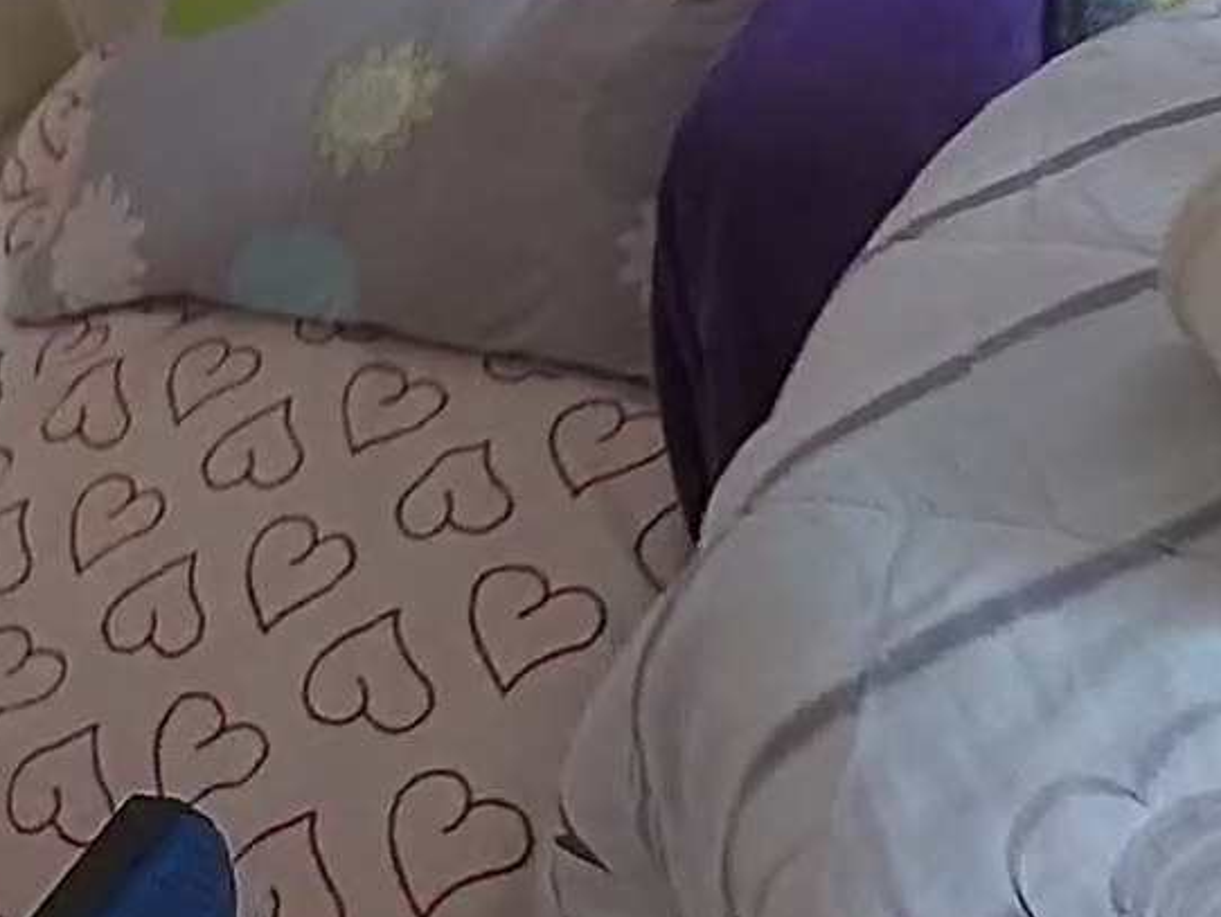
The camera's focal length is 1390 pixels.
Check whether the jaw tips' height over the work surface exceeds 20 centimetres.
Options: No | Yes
No
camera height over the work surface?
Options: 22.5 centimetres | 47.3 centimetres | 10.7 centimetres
22.5 centimetres
